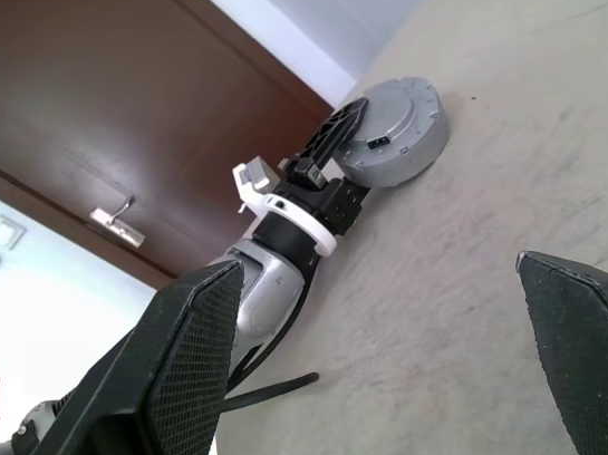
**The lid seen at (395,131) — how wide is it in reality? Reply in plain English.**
Something like 6.6 cm.

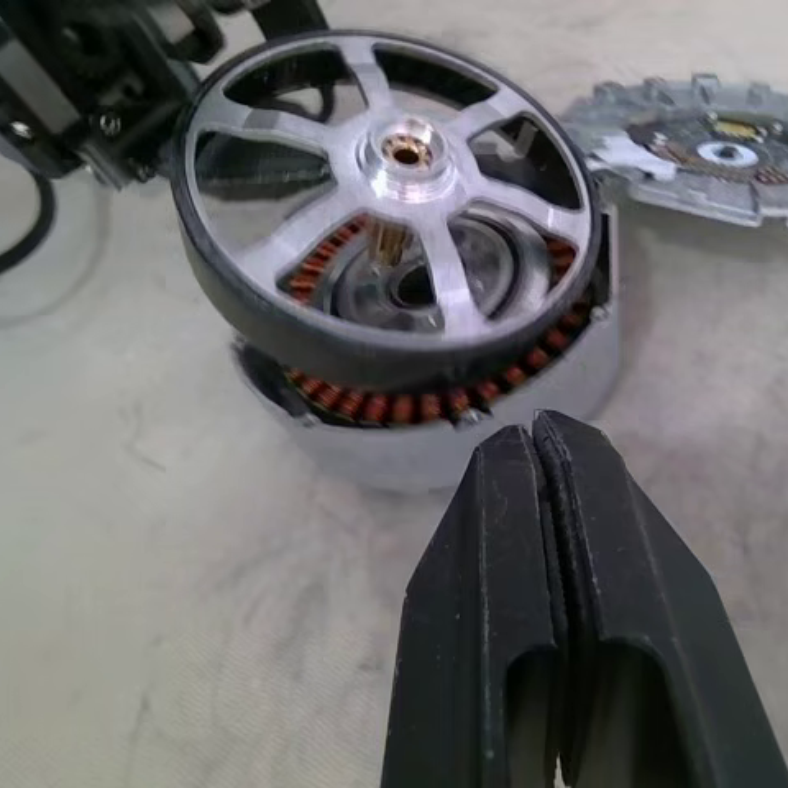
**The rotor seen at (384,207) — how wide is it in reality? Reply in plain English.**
Something like 8.3 cm.

